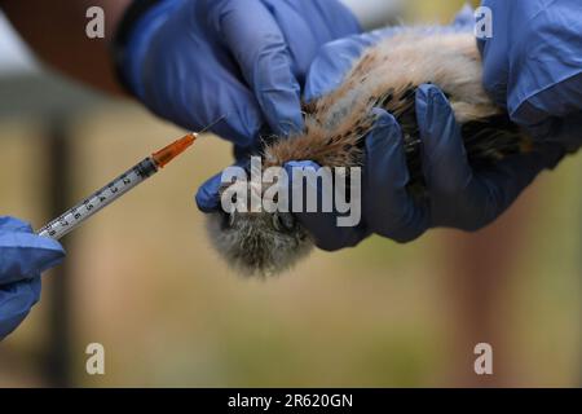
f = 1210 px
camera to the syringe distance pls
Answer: That's 42.3cm.
